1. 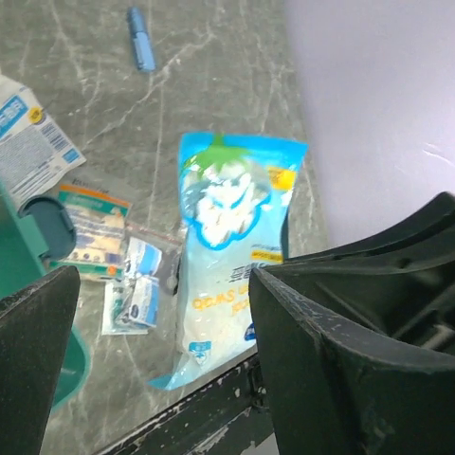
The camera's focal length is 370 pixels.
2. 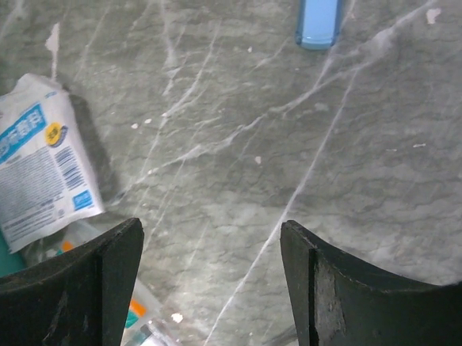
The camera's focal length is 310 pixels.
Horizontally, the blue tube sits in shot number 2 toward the right.
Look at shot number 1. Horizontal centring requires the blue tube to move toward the right.
